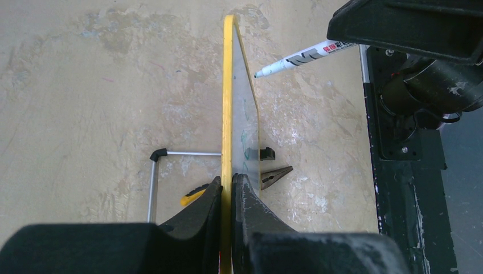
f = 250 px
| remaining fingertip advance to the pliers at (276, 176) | 11.1 centimetres |
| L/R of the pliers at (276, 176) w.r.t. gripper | Right |
